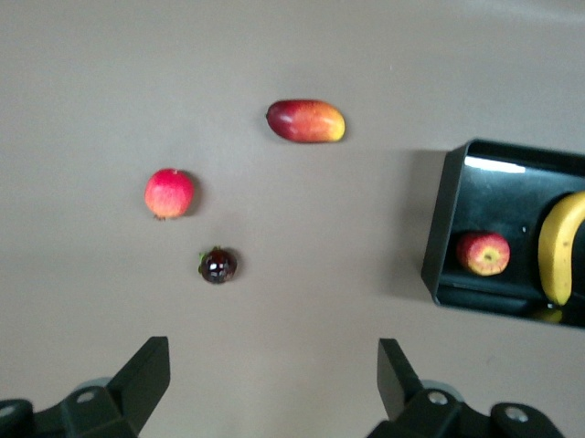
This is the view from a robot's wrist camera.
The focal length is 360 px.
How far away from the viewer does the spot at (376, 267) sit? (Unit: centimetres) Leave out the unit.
61.0
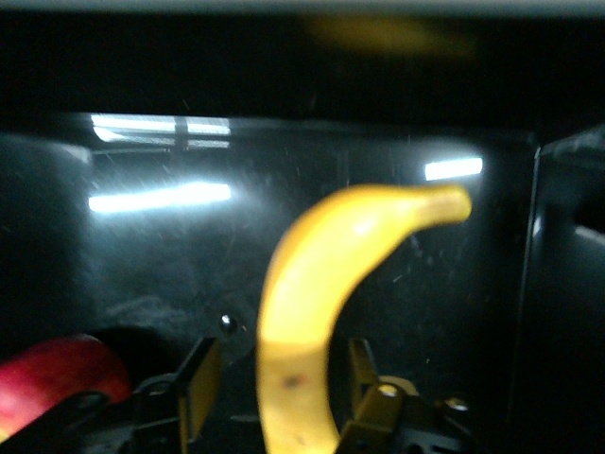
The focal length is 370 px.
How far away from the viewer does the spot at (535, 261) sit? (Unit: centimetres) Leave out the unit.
17.4
